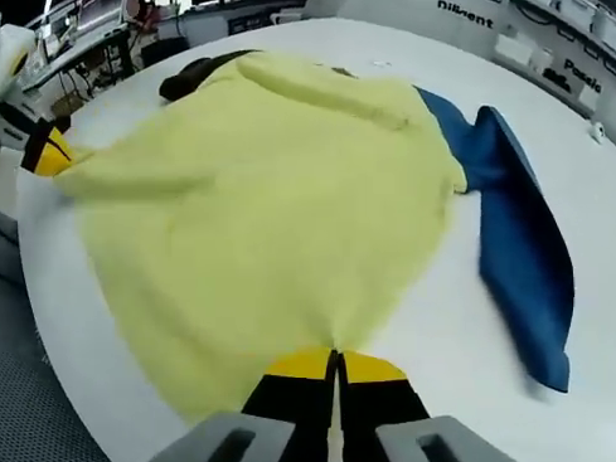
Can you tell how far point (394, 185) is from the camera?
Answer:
19 cm
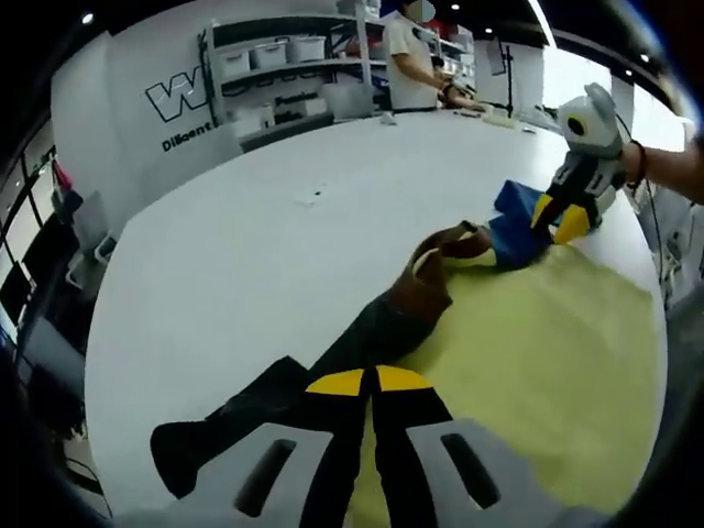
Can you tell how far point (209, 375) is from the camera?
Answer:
15 cm
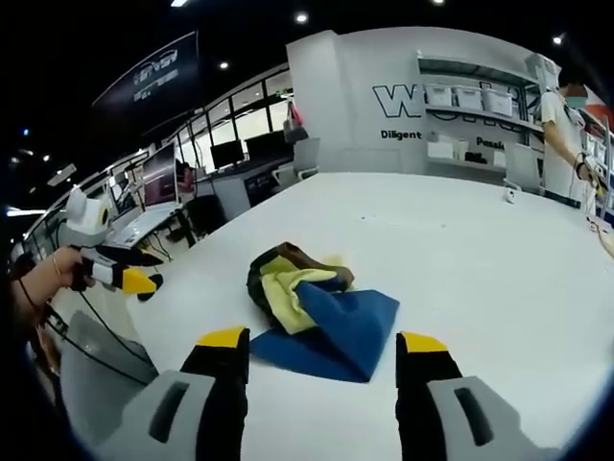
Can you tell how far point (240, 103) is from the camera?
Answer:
331 cm
